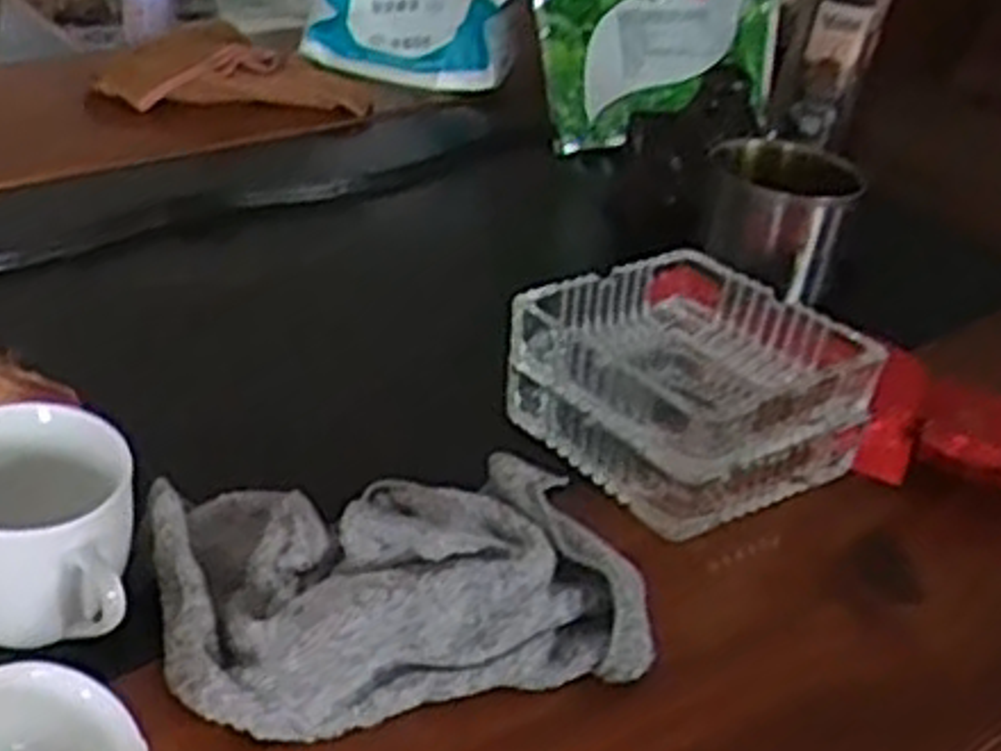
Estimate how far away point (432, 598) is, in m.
0.468
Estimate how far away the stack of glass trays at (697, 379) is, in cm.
59.8
